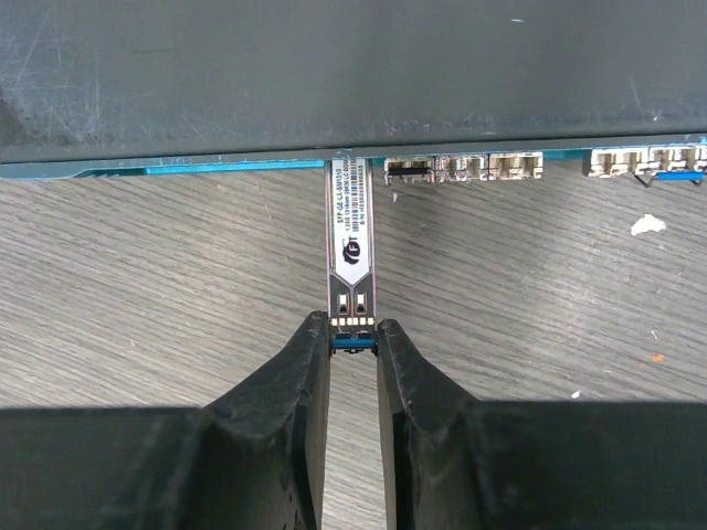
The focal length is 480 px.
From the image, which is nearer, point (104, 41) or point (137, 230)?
point (104, 41)

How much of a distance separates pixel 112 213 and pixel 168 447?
0.570 feet

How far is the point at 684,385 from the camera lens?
0.161m

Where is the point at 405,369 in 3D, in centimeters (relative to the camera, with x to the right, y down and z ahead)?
(1.1, 2.2, 9.9)

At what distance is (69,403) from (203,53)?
167 mm

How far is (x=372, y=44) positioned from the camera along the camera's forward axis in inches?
4.55

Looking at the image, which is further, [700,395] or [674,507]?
[700,395]

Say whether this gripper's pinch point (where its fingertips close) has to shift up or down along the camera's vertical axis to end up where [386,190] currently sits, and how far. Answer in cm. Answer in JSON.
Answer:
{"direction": "up", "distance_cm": 4.6}

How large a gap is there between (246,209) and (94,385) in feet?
0.339

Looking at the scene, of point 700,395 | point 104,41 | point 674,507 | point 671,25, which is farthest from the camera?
point 700,395

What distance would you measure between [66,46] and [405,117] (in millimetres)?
92

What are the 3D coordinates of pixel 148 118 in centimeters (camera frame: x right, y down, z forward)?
(-5.4, -3.9, 12.8)

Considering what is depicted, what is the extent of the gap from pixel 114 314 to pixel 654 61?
7.75 inches

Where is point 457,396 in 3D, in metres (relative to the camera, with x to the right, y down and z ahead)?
(0.019, 0.024, 0.085)

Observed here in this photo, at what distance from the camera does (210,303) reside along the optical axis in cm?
18.5

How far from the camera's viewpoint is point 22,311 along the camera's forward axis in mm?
200

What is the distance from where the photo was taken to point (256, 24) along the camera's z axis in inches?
4.69

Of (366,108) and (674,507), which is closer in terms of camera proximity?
(674,507)

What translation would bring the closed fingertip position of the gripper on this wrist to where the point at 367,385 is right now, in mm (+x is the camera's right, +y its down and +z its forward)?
(5, 26, 32)

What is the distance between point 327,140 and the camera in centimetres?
12.2

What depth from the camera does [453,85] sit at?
11.4 centimetres

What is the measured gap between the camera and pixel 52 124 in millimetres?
133

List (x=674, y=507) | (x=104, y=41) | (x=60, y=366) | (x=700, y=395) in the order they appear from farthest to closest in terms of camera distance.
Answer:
(x=60, y=366) > (x=700, y=395) > (x=104, y=41) > (x=674, y=507)

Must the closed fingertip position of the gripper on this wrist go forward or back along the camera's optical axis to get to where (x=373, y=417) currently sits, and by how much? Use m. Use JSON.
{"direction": "forward", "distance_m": 0.034}

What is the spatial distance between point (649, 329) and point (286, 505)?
0.483ft

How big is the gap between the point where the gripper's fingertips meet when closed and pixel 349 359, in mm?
34

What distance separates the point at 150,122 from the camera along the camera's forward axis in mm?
128
